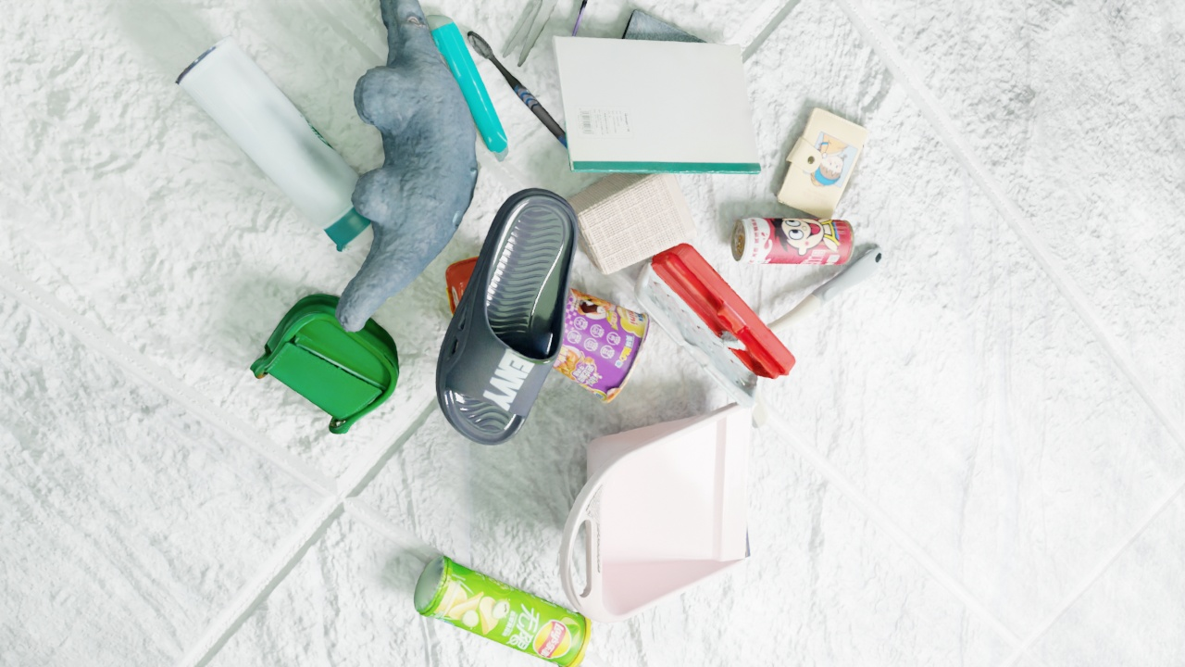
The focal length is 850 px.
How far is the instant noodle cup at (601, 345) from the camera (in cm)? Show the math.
Edge pixels: (616, 304), (585, 389)
Physical size across the line of sight ≈ 10.0 cm
Apparent size = √((616 - 585)² + (389 - 304)²) = 90 px
Depth = focal length × physical size / apparent size = 850 × 10.0 / 90 = 94.4 cm
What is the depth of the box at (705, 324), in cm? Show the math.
Edge pixels: (657, 254), (775, 378)
Physical size across the line of sight ≈ 19.5 cm
Apparent size = √((775 - 657)² + (378 - 254)²) = 171 px
Depth = focal length × physical size / apparent size = 850 × 19.5 / 171 = 96.9 cm
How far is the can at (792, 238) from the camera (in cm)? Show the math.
Edge pixels: (731, 241), (853, 242)
Physical size across the line of sight ≈ 14.2 cm
Apparent size = √((853 - 731)² + (242 - 241)²) = 122 px
Depth = focal length × physical size / apparent size = 850 × 14.2 / 122 = 98.9 cm
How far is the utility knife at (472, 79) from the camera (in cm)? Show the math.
Edge pixels: (437, 15), (505, 156)
Physical size across the line of sight ≈ 16.0 cm
Apparent size = √((505 - 437)² + (156 - 15)²) = 157 px
Depth = focal length × physical size / apparent size = 850 × 16.0 / 157 = 86.6 cm
